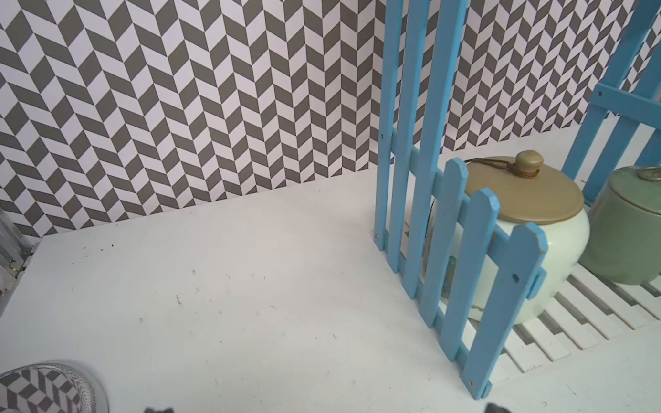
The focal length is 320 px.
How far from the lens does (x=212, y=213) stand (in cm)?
49.1

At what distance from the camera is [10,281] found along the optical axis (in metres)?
0.438

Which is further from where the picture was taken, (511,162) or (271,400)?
(511,162)

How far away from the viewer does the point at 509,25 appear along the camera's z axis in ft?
1.798

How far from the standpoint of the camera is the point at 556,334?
1.046ft

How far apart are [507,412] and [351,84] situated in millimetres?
484

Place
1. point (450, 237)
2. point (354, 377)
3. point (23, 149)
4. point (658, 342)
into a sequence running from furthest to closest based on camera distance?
point (23, 149) → point (658, 342) → point (354, 377) → point (450, 237)

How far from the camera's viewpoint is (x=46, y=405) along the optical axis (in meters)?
0.250

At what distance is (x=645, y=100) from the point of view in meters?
0.371

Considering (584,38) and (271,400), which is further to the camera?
(584,38)

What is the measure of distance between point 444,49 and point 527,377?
26.3 cm

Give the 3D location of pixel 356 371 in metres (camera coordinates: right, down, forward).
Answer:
(0.024, 0.146, 0.294)

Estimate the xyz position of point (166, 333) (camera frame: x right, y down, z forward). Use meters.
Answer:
(-0.177, 0.129, 0.325)

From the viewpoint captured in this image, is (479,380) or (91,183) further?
(91,183)

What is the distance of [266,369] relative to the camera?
0.293 meters

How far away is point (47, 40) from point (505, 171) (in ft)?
1.691

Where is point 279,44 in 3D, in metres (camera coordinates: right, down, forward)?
(-0.070, -0.205, 0.449)

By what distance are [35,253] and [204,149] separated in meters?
0.281

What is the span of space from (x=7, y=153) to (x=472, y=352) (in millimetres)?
592

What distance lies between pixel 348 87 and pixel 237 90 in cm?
16.8

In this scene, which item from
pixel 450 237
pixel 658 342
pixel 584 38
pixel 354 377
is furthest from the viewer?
pixel 584 38

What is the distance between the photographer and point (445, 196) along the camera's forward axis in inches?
9.91

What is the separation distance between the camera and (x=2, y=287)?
0.424 metres
